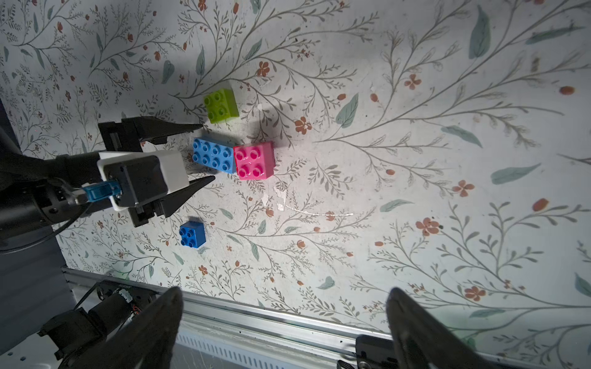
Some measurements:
How much jaw opening does the lime green brick @ (x=220, y=103) require? Tell me briefly. Probably around 0.036 metres.
Say which is nearer to the lens: the pink brick @ (x=255, y=158) or the lime green brick @ (x=220, y=103). Tell me briefly. Pretty sure it's the pink brick.
